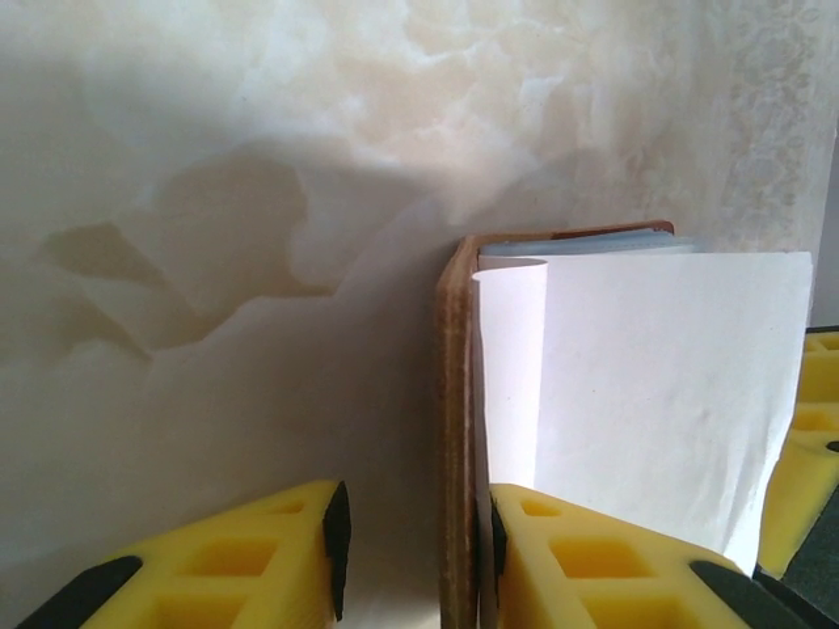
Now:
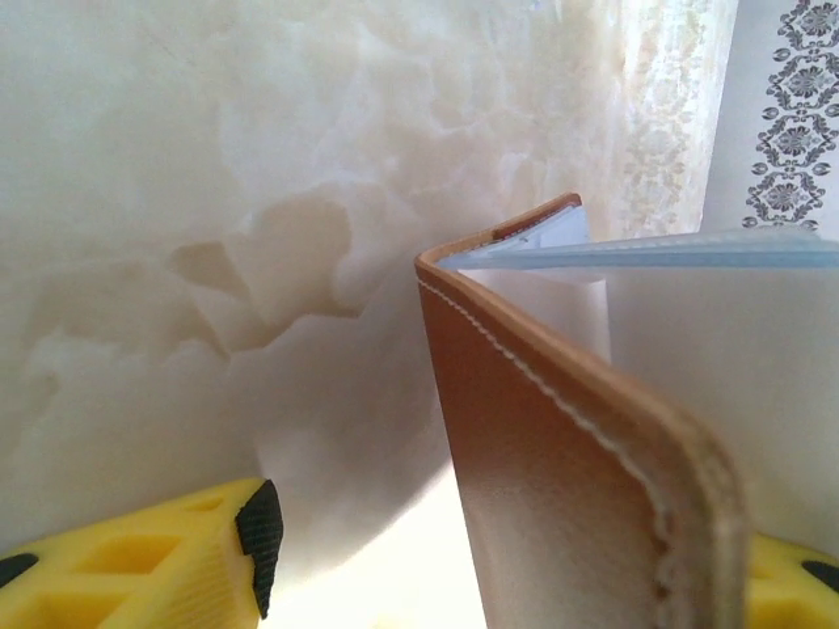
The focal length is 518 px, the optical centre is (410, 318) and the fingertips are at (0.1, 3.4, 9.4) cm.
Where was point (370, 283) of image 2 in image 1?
[344, 253]
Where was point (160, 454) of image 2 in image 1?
[71, 476]
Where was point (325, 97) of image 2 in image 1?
[240, 30]
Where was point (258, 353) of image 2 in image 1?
[192, 348]
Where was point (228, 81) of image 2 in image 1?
[88, 21]
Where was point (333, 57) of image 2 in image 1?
out of view
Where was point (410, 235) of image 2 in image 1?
[396, 191]
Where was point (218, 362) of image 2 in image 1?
[135, 363]
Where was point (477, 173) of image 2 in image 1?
[487, 107]
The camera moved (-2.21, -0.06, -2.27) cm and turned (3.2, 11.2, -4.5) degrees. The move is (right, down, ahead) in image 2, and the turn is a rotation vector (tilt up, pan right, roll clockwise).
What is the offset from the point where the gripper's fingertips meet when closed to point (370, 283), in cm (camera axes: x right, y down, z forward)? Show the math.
Match in image 1: (344, 253)
Lens distortion: small
Corrected for the turn = (344, 253) rotated by (-3.2, -11.2, 4.5) degrees = (242, 271)
Disparity in x = 242 - 370 = -128 px
Pixels from centre = 242 - 410 = -168 px
Depth = (focal length * move right - pixels from centre * move ahead) / disparity = (518 * (-2.21) - (-168) * (-2.27)) / (-128) = (-1144.78 - 381.36) / (-128) = -1526.14 / (-128) = 11.9 cm
Right of the camera = (x - centre x) * depth / focal length = (370 - 410) * 11.9 / 518 = -0.9 cm
Down from the camera = (y - centre y) * depth / focal length = (283 - 318) * 11.9 / 518 = -0.8 cm
From the fingertips = (right, down, depth) - fingertips = (-0.9, -0.8, 11.9) - (0.1, 3.4, 9.4) = (-1.0, -4.2, 2.5) cm
Between the fingers? no
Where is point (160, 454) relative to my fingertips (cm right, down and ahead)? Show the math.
Match in image 1: (71, 476)
Lens distortion: small
Corrected for the turn = (71, 476) rotated by (-3.2, -11.2, 4.5) degrees = (-123, 502)
Disparity in x = -123 - 160 = -283 px
Pixels from centre = -123 - 410 = -533 px
Depth = (focal length * move right - pixels from centre * move ahead) / disparity = (518 * (-2.21) - (-533) * (-2.27)) / (-283) = (-1144.78 - 1209.91) / (-283) = -2354.69 / (-283) = 8.3 cm
Right of the camera = (x - centre x) * depth / focal length = (160 - 410) * 8.3 / 518 = -4.0 cm
Down from the camera = (y - centre y) * depth / focal length = (454 - 318) * 8.3 / 518 = 2.2 cm
From the fingertips = (right, down, depth) - fingertips = (-4.0, 2.2, 8.3) - (0.1, 3.4, 9.4) = (-4.1, -1.2, -1.1) cm
Between the fingers? maybe
